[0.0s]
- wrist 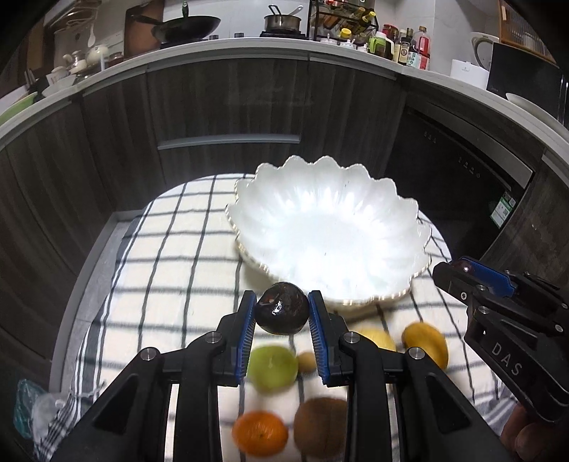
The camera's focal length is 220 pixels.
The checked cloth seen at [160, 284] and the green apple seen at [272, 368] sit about 18.5 cm from each other.
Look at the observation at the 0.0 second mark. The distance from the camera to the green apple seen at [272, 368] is 15.9 cm.
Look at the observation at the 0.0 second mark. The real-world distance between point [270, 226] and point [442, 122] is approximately 64.8 cm.
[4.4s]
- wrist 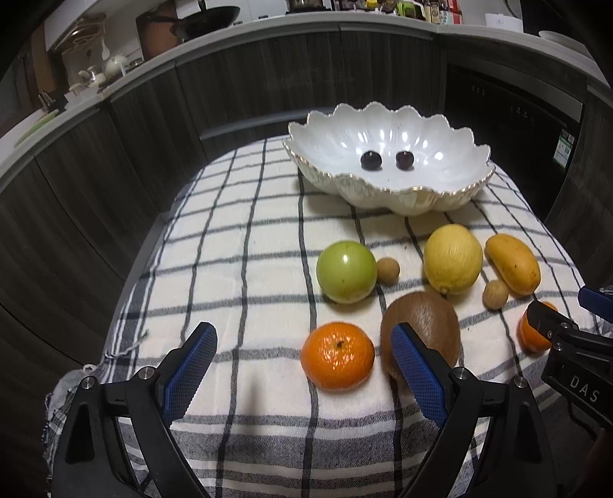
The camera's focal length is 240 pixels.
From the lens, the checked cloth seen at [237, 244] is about 25.5 cm away.
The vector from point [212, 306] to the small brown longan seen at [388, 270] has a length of 16.0 cm.
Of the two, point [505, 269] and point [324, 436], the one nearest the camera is point [324, 436].
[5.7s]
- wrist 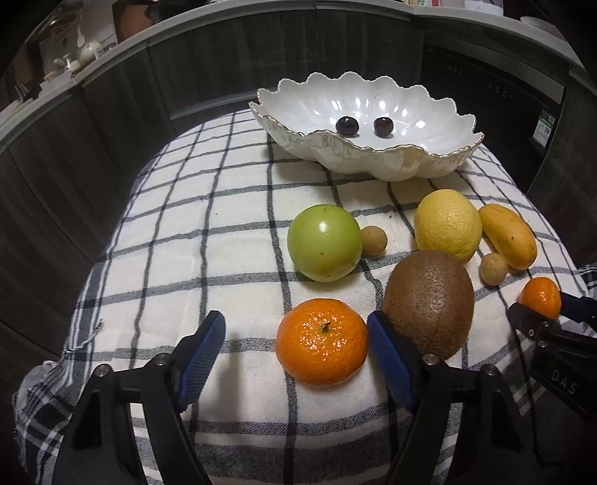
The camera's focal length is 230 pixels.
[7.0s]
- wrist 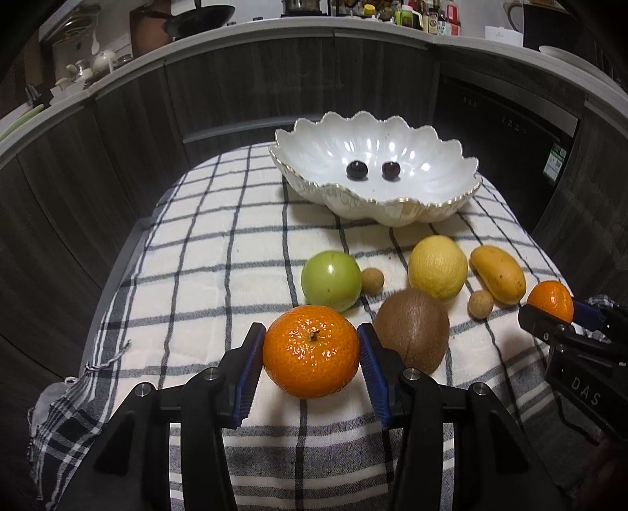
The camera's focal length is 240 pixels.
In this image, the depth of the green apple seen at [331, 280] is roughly 17.3 cm.
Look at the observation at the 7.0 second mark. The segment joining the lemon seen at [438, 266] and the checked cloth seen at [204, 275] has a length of 21.6 cm.
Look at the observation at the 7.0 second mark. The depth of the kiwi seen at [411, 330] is 13.7 cm.
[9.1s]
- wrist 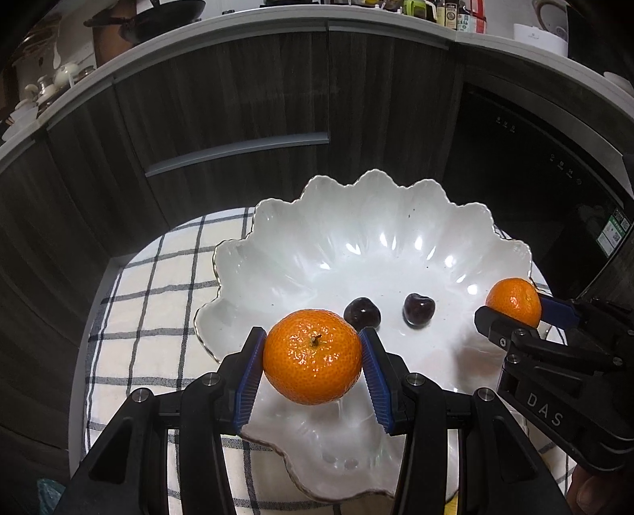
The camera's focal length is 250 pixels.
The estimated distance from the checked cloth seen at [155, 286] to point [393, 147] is 73.7 cm.
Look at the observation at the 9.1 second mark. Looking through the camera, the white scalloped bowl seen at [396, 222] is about 26.1 cm away.
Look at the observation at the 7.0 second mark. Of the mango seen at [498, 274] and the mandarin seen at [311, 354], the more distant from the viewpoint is the mango.
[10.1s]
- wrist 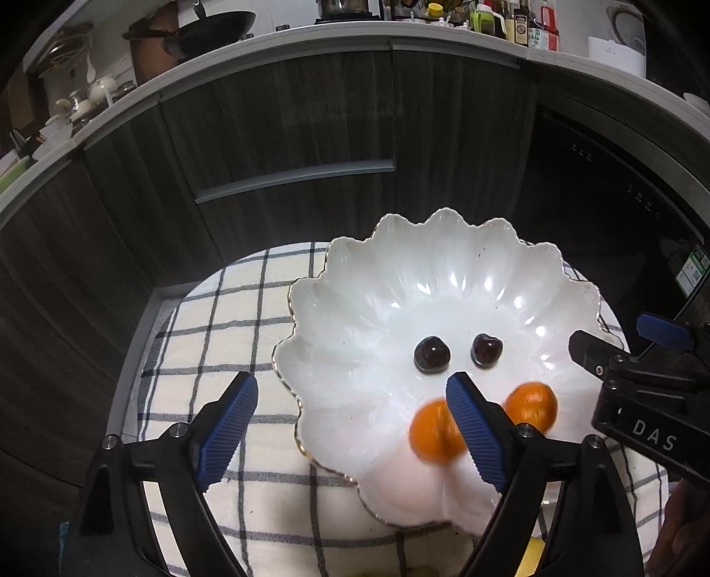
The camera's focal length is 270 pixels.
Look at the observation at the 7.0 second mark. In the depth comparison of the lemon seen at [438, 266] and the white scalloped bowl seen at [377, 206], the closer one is the lemon.
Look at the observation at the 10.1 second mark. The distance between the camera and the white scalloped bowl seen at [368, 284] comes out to 26.2 cm.
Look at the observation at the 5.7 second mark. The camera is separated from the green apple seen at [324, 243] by 12.8 cm.
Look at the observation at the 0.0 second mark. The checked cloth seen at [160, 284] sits 25.0 cm from the camera.
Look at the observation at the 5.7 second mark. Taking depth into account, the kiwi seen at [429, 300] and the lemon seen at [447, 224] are 6.2 cm apart.
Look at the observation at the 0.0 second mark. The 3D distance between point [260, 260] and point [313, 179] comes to 19.9 cm.
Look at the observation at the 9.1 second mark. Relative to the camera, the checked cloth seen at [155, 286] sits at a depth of 24.5 cm.
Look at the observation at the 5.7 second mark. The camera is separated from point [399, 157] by 15.1 cm.
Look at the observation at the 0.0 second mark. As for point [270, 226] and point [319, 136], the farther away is point [319, 136].
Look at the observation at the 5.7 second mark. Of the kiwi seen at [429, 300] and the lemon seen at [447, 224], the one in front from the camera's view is the kiwi.
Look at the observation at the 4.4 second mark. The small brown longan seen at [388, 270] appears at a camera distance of 19.1 cm.
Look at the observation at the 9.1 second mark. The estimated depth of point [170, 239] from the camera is 29.9 cm.
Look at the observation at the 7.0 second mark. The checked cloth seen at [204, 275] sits 22.9 cm from the camera.
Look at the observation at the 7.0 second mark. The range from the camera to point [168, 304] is 20.6 cm.
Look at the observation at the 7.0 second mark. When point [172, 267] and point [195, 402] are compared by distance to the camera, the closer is point [195, 402].
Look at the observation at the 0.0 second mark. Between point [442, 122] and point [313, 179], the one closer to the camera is point [313, 179].
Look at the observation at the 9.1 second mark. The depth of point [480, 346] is 17.9 cm.
